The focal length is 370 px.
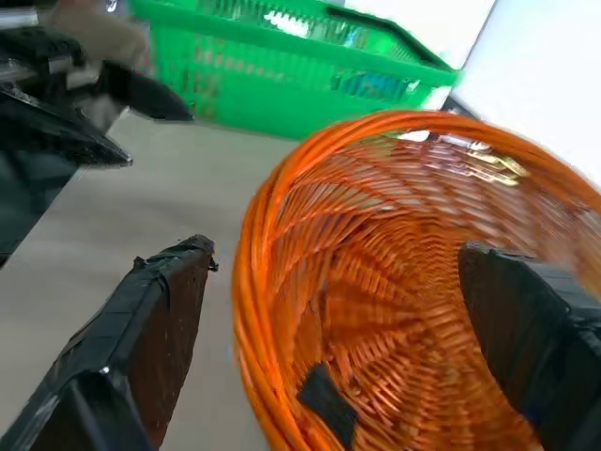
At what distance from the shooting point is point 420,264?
250 mm

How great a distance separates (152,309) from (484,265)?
3.03 inches

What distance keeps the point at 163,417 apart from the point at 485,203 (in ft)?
0.769

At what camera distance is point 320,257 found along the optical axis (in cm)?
22.6

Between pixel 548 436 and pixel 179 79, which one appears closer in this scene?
pixel 548 436

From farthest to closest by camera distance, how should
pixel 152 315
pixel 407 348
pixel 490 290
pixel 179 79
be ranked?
pixel 179 79 > pixel 407 348 > pixel 490 290 > pixel 152 315

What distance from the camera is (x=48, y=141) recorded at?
0.194m

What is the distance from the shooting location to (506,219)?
0.785ft

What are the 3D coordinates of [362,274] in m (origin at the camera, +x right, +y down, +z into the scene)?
(0.042, 0.032, 0.237)

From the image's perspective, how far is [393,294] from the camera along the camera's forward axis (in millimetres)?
238

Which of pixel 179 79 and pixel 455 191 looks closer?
pixel 455 191

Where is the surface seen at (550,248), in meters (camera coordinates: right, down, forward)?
(0.157, 0.014, 0.225)

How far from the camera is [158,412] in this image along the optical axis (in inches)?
2.69

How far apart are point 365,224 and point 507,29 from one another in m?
0.914

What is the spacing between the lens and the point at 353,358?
0.676 ft

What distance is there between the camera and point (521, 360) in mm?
74

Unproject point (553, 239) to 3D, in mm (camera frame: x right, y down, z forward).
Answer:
(158, 9, 224)

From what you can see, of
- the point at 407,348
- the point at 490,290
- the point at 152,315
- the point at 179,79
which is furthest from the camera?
the point at 179,79

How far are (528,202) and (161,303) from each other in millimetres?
236

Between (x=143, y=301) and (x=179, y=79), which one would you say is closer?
(x=143, y=301)

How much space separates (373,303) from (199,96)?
312 millimetres

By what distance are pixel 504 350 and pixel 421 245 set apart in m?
0.177

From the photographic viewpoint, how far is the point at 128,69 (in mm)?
246
